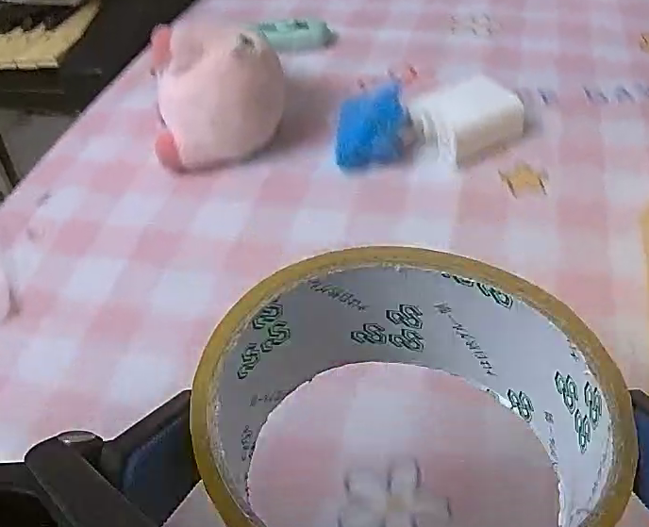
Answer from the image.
Not the pixel distance, the real one: how far is pixel (97, 137) from pixel (582, 24)? Round it.
Answer:
Around 14 inches, point to point.
Estimate the distance that separates pixel (179, 436) and pixel (558, 178). Round it.
Answer:
approx 12 inches
With pixel (179, 436) as zero, what's the depth of pixel (582, 24)? Round it.
Answer:
Just about 15 inches.
How far does the camera sit from pixel (558, 178)? Round it.
Answer:
I'd estimate 14 inches.
What depth does the camera see pixel (97, 137) at? Round it.
Answer:
17 inches, roughly.
Which is closer to the camera if you compare pixel (26, 3) and pixel (488, 463)?
Answer:
Looks like pixel (488, 463).
